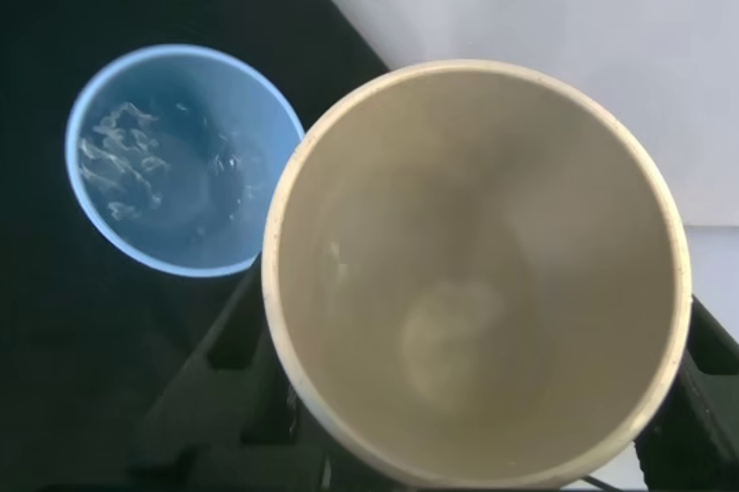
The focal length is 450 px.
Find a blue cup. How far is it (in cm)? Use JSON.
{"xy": [184, 128], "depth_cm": 22.6}
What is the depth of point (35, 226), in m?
0.201
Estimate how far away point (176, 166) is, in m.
0.232
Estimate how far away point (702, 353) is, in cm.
8.3
